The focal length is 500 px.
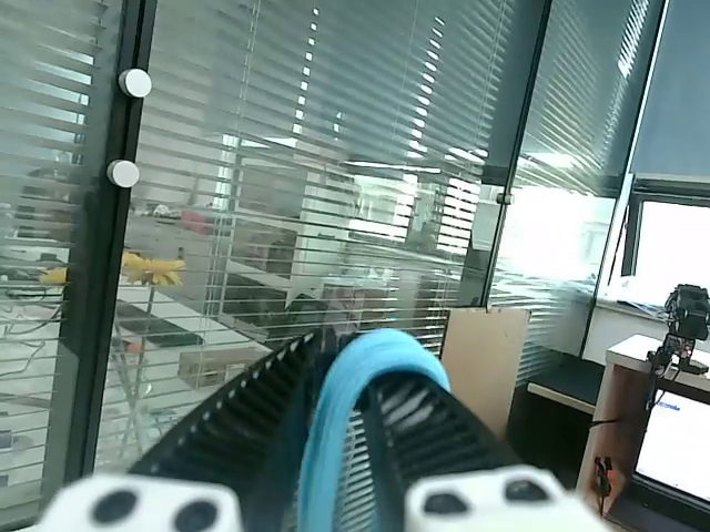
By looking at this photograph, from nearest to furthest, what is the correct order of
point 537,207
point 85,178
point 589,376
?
point 85,178 < point 537,207 < point 589,376

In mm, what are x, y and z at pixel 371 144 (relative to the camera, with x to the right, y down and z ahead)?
(10, -226, 925)

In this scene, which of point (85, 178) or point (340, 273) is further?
point (340, 273)

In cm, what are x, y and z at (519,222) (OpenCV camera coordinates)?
(43.7, -12.5, 141.9)

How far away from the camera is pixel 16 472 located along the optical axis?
611 millimetres

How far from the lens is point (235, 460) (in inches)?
3.50

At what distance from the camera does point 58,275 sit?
588mm

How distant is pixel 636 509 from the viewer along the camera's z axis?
1.123 metres

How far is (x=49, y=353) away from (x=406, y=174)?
0.688 meters

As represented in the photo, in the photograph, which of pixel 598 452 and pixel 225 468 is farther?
pixel 598 452

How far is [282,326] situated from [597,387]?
1.303 m

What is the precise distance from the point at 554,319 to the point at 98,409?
1.510 m

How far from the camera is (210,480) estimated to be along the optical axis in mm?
84

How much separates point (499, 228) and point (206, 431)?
131.3 centimetres

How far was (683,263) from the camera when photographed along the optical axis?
207.3 centimetres

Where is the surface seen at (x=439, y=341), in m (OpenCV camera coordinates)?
(0.181, 0.185, 1.219)

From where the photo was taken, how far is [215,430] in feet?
0.309

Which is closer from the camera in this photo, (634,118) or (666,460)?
(666,460)

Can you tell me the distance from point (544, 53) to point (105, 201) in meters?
1.191

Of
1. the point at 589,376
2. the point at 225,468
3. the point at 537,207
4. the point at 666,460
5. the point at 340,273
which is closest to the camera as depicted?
the point at 225,468

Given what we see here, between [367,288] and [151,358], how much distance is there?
43.9 centimetres

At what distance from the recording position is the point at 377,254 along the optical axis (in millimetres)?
1007

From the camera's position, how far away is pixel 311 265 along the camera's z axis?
2.897 ft
